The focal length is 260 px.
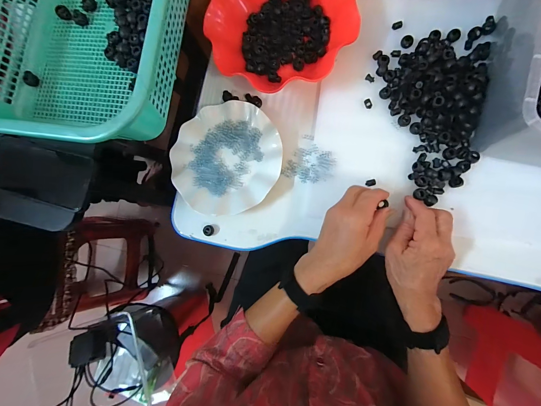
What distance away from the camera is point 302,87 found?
43.2cm

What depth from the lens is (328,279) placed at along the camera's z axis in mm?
319

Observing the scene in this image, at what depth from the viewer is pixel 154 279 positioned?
1105 mm

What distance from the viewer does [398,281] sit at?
1.090ft

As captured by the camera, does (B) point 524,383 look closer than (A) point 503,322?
No

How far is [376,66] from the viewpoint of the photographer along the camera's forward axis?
404 mm

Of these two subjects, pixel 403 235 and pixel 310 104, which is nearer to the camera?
pixel 403 235

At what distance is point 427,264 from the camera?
0.31 metres

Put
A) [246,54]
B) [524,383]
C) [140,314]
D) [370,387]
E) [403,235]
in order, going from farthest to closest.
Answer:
[524,383]
[140,314]
[246,54]
[370,387]
[403,235]

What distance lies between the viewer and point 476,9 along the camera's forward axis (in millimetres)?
396

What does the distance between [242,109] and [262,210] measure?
169 millimetres

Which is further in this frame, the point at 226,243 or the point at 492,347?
the point at 492,347

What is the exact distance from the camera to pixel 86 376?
2.334 ft

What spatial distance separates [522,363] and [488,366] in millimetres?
269

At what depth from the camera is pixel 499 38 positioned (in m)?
0.37

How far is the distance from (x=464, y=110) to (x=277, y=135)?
263 mm

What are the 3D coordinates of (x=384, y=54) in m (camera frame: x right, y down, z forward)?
(0.179, -0.233, 0.403)

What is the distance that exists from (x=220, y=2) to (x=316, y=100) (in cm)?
22.2

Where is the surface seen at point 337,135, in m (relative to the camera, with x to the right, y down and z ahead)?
(0.106, -0.105, 0.405)

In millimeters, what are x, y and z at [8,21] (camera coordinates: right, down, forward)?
(-369, -255, 362)

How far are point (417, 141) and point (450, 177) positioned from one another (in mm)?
69

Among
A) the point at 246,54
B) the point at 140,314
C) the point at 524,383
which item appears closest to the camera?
the point at 246,54

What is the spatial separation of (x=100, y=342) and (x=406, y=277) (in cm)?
83.8
